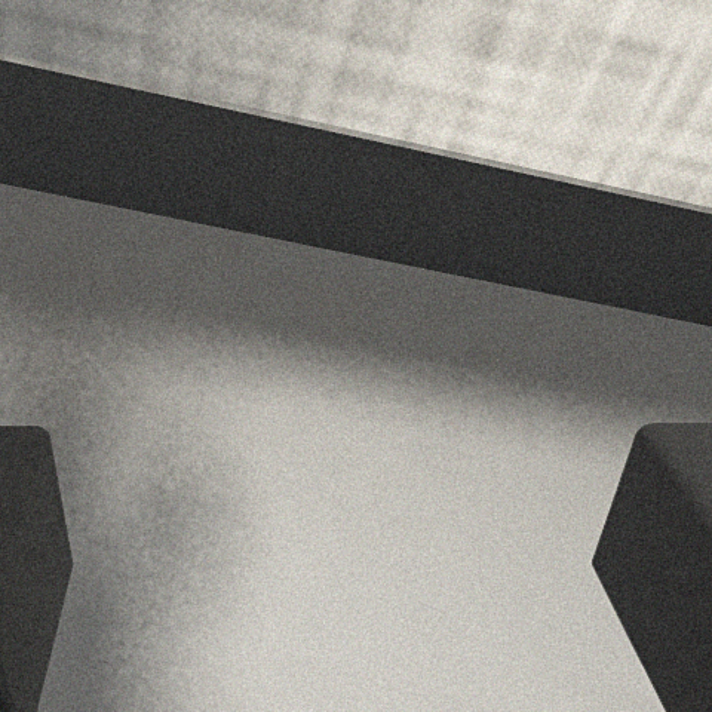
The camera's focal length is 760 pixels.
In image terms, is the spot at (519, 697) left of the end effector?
no
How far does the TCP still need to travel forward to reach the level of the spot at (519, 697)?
About 208 mm.
